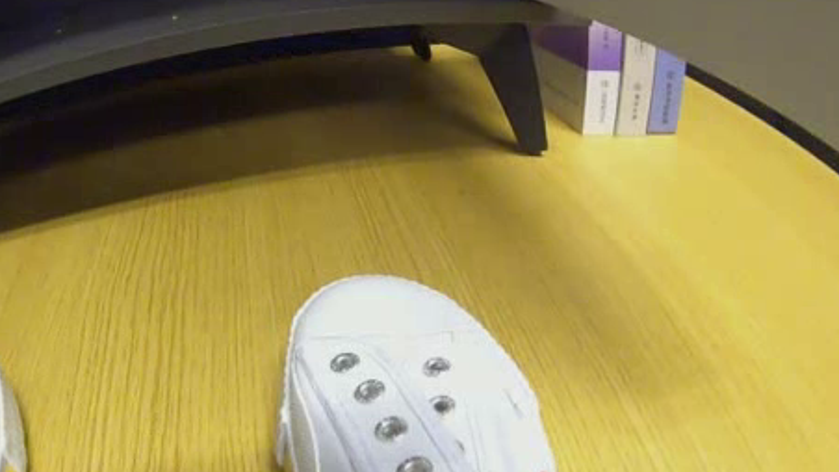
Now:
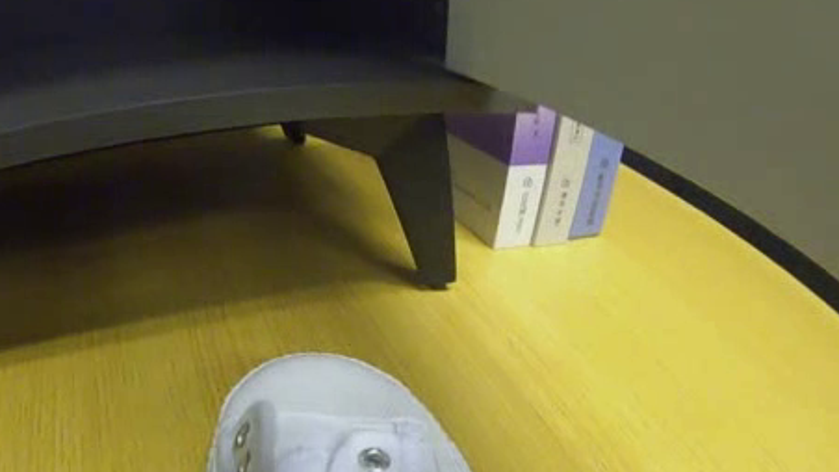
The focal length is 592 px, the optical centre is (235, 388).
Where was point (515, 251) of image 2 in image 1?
[600, 138]
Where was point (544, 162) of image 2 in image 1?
[617, 69]
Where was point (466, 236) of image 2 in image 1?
[557, 121]
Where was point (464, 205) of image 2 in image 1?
[553, 97]
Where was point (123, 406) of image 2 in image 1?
[297, 217]
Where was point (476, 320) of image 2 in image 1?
[568, 182]
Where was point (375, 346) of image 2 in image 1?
[487, 193]
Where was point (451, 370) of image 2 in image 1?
[551, 214]
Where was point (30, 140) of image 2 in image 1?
[239, 30]
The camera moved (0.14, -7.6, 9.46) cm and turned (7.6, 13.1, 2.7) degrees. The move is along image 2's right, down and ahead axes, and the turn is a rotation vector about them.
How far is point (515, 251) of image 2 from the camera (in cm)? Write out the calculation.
Same point in image 1: (600, 138)
Lens distortion: too large to triangulate
Depth by eye ≈ 32.2 cm
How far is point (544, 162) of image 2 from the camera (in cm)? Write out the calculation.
Same point in image 1: (617, 69)
Lens distortion: too large to triangulate
Depth by eye ≈ 28.8 cm
